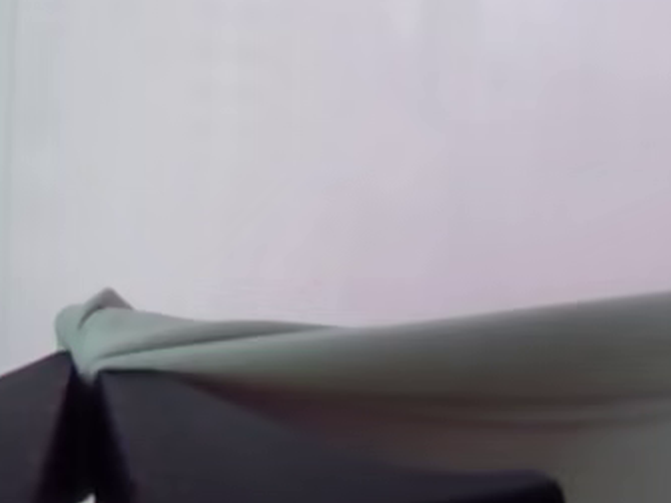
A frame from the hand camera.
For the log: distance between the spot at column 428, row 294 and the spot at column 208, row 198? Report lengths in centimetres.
Roughly 17.4 cm in a straight line.
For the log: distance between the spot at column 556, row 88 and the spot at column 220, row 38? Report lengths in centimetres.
Roughly 24.4 cm in a straight line.
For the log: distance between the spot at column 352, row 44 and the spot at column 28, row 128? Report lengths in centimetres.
Roughly 20.6 cm in a straight line.
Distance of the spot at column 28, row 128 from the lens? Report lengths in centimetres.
37.6 cm.
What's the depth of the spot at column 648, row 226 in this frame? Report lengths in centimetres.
The depth is 54.0 cm.
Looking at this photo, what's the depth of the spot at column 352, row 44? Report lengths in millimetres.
418 mm from the camera.
